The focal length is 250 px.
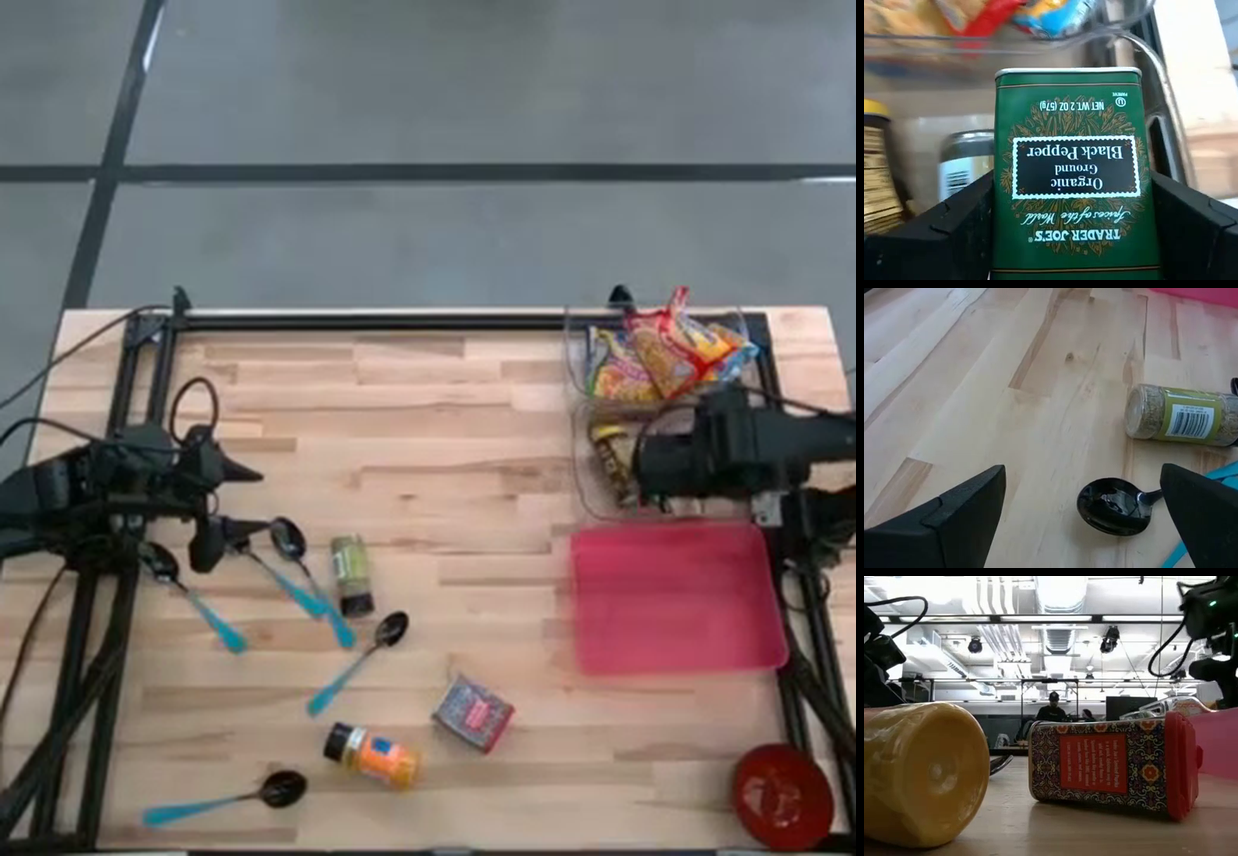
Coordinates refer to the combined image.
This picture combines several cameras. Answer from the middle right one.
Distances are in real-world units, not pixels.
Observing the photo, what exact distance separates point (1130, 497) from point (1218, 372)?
0.218m

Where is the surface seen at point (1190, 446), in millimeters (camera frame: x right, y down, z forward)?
(124, 16, 218)

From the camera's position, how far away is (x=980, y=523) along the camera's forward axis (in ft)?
0.268

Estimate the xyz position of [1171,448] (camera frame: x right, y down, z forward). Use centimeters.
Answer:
(10.5, 1.7, 21.6)

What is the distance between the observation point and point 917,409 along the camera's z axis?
0.222 m

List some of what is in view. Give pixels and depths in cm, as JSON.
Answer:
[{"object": "black spoon", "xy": [1113, 507], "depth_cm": 15.4}]

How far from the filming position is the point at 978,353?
27.3 centimetres

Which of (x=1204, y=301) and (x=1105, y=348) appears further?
(x=1204, y=301)

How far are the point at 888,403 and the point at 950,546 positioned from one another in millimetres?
203

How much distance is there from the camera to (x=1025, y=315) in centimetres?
32.6

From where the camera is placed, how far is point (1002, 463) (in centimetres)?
19.6

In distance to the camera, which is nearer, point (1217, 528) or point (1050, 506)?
point (1217, 528)

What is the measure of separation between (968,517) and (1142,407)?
0.510 ft

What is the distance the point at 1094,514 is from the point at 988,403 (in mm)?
138

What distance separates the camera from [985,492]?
3.35 inches

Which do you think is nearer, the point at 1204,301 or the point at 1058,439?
the point at 1058,439

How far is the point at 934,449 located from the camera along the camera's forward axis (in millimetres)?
199

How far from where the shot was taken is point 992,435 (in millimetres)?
210
